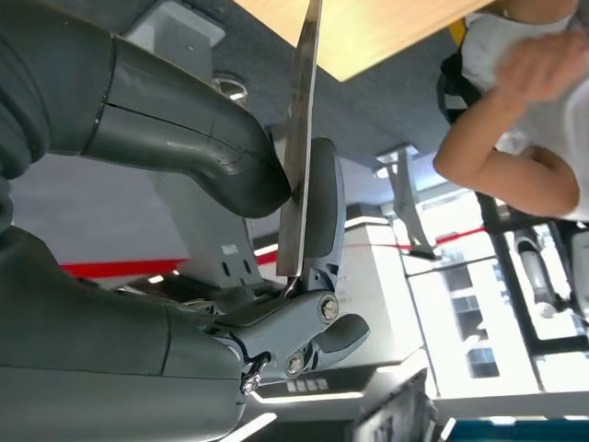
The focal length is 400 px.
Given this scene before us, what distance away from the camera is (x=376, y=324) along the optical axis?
5.139 metres

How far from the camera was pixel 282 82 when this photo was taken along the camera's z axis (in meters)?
2.065

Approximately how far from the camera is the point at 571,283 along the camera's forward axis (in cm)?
161.5

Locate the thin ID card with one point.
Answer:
(299,166)

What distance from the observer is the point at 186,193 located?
1.264m
